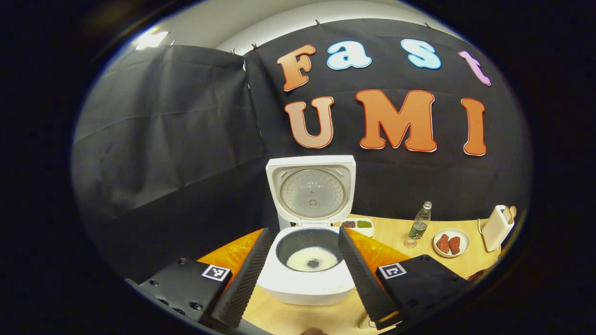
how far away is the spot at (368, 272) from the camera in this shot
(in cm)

Approximately 6.4 centimetres.

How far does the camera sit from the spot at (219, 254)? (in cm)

Approximately 8.8 centimetres.

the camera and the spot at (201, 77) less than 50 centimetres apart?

Nope.

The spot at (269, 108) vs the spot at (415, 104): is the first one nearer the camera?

Nope.

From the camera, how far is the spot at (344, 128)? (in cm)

Approximately 70.5 centimetres.

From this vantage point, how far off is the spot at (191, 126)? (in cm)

Approximately 61.6 centimetres.

